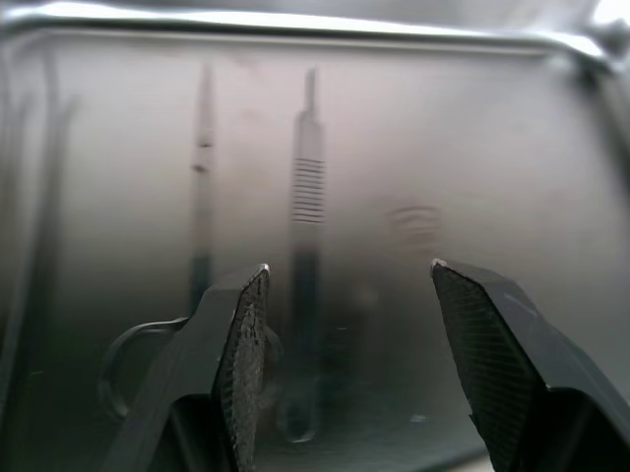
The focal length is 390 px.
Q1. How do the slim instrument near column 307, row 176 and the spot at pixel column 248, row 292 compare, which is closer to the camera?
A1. spot at pixel column 248, row 292

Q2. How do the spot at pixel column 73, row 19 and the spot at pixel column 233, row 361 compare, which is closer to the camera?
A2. spot at pixel column 233, row 361

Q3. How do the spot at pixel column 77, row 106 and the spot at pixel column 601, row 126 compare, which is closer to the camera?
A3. spot at pixel column 77, row 106

